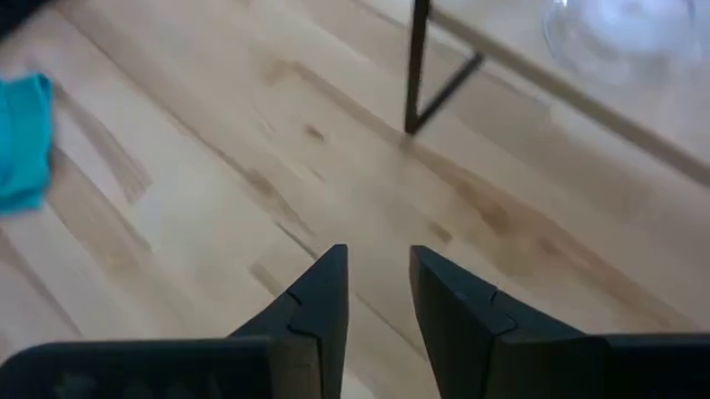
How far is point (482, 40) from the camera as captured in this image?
0.18m

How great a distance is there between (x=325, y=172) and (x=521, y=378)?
10.91 inches

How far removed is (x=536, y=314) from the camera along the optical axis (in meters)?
0.07

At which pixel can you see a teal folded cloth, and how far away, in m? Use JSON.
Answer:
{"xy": [22, 132], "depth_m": 0.356}

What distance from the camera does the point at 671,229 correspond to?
0.28 metres

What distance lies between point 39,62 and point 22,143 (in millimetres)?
109

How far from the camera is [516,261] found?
0.921ft

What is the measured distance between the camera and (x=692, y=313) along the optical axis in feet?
0.84

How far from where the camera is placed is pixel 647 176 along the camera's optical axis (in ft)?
0.95

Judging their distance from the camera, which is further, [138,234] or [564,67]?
[138,234]

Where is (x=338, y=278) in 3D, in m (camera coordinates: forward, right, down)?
(0.081, -0.003, 0.018)

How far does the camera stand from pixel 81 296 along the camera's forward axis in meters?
0.31

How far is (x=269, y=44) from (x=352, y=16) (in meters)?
0.09

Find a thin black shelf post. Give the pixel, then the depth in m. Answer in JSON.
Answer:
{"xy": [416, 67], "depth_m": 0.231}

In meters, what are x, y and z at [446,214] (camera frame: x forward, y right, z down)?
(0.298, 0.077, 0.013)

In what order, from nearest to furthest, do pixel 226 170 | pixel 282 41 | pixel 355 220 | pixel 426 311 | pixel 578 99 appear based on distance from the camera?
pixel 426 311, pixel 578 99, pixel 355 220, pixel 226 170, pixel 282 41

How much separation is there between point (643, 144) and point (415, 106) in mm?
150

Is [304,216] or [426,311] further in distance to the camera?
[304,216]

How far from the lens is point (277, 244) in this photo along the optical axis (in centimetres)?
30.6
